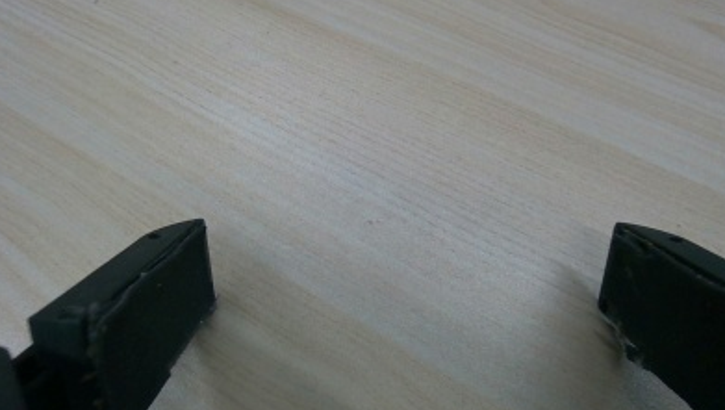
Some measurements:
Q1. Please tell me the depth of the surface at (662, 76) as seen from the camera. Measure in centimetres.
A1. It's about 13.0 centimetres away.

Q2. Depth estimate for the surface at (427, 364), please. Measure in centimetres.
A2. 9.3 centimetres from the camera.

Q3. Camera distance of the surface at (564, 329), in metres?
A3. Somewhere near 0.096 metres.

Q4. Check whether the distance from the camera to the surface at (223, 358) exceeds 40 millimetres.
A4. Yes.

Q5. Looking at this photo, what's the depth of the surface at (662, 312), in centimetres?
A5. 6.9 centimetres.

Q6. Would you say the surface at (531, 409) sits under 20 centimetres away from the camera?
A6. Yes.

